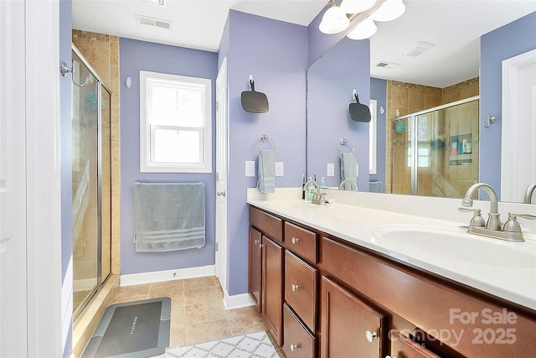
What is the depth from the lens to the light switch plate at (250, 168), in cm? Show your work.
Edge pixels: (249, 160), (250, 176)
Real size parallel to the image plane ≈ 13.4 cm
Apparent size = √((250 - 249)² + (176 - 160)²) = 16 px
Focal length ≈ 250 px
Depth = focal length × real size / apparent size = 250 × 13.4 / 16 = 209.4 cm
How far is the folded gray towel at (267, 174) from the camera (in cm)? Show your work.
Edge pixels: (267, 149), (266, 193)
Real size parallel to the image plane ≈ 35.4 cm
Apparent size = √((267 - 266)² + (193 - 149)²) = 44 px
Depth = focal length × real size / apparent size = 250 × 35.4 / 44 = 201.1 cm
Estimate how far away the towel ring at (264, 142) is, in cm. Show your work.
Edge pixels: (256, 144), (275, 144)
Real size parallel to the image plane ≈ 16.0 cm
Apparent size = 275 - 256 = 19 px
Depth = focal length × real size / apparent size = 250 × 16.0 / 19 = 210.5 cm
